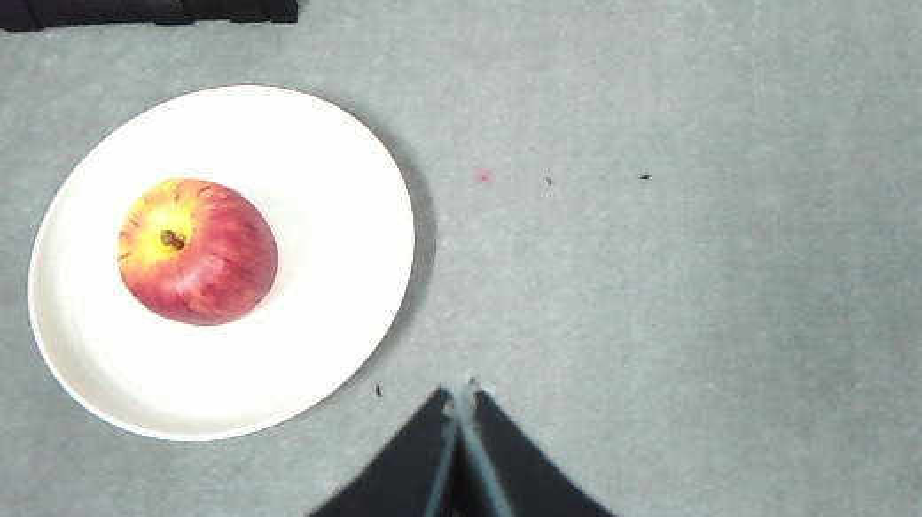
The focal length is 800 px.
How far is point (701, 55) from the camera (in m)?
0.472
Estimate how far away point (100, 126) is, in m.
0.485
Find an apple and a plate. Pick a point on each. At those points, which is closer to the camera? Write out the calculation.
Apple: at (195, 243), depth: about 37.4 cm
Plate: at (164, 378), depth: about 41.5 cm
Comparison: 37.4 < 41.5
Closer: apple
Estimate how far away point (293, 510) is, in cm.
38.6
